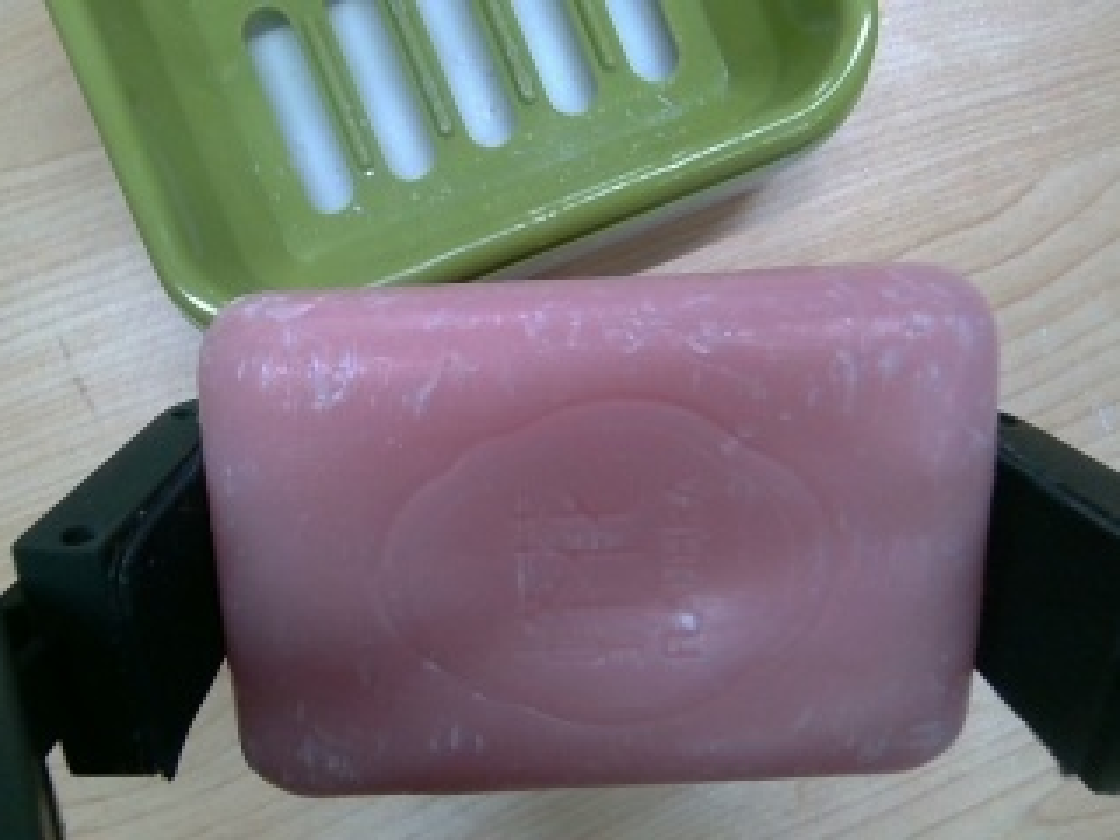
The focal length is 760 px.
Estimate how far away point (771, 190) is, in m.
0.16
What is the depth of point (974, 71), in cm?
15.7
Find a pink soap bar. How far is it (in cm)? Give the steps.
Location: (600, 498)
Edge pixels: (218, 547), (984, 515)
Size in the image = √((984 - 218)² + (547 - 515)²) = 767 px
True size ≈ 7.7 cm
Distance = focal length · true size / size in the image = 760 · 7.7 / 767 = 7.6 cm
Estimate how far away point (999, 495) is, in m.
0.08
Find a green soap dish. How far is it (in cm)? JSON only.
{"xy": [358, 141], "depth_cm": 15.4}
